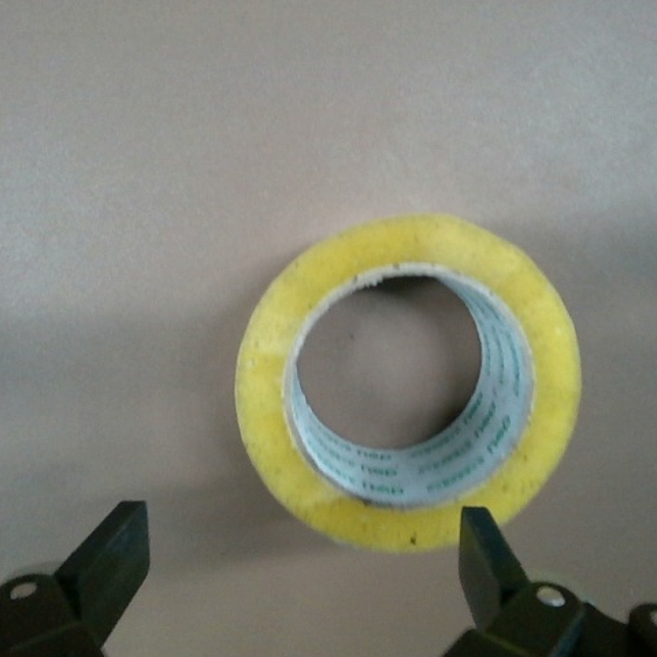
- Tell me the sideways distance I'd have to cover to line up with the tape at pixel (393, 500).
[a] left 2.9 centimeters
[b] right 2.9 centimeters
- b
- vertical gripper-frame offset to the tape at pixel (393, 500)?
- up 0.5 centimeters
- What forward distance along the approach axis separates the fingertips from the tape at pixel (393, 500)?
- 1.5 centimeters
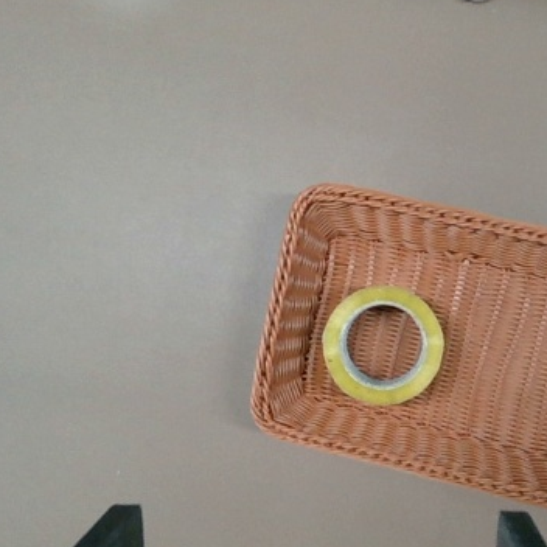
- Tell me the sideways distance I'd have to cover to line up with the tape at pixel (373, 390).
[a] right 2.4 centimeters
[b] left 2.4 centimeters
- a
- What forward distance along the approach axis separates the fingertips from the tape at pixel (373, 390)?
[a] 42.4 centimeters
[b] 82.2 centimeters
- a
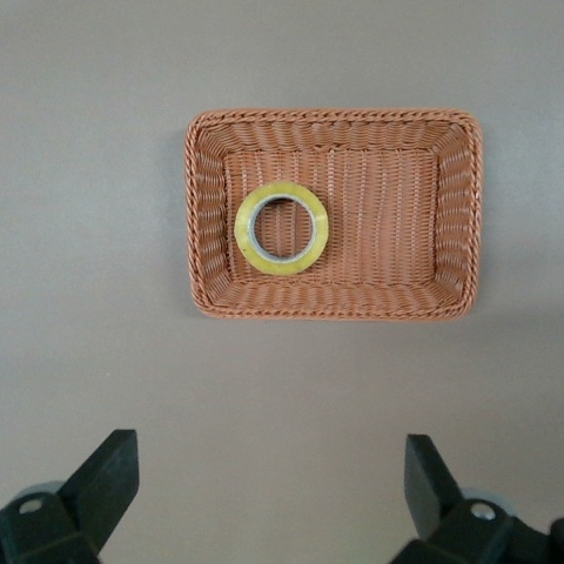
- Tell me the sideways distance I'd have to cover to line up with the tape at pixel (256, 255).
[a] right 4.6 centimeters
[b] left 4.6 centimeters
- b
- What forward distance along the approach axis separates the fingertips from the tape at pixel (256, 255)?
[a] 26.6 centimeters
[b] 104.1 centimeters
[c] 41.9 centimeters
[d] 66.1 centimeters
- c
